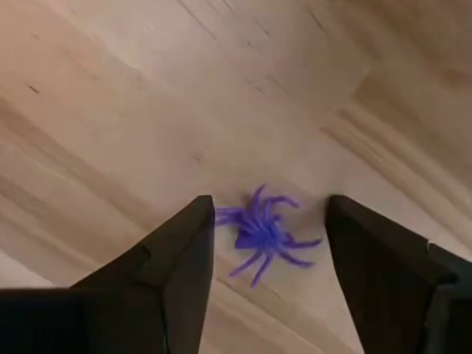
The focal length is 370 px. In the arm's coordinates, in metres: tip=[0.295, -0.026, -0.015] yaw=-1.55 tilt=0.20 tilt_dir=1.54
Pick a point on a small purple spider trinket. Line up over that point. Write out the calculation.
Small purple spider trinket: pixel (265, 232)
Spot straight below the gripper: (277, 209)
Offset right in the picture ≈ -0.003 m
Offset up in the picture ≈ -0.004 m
Picture right, in the arm's axes = (cos(yaw), sin(yaw)) = (cos(-1.55), sin(-1.55)) = (0.021, -1.000)
Picture up, in the arm's axes = (-sin(yaw), cos(yaw)) = (1.000, 0.021)
Move = offset right × picture right + offset up × picture up = -0.003 × (0.021, -1.000) + (-0.004) × (1.000, 0.021) = (-0.004, 0.003) m
Target = tip + move = (0.295, -0.026) + (-0.004, 0.003) = (0.291, -0.023) m
Distance to move = √((-0.004)² + 0.003²) = 0.005 m
Lined up before the move (within 0.02 m)? 0.005 < 0.02, so yes
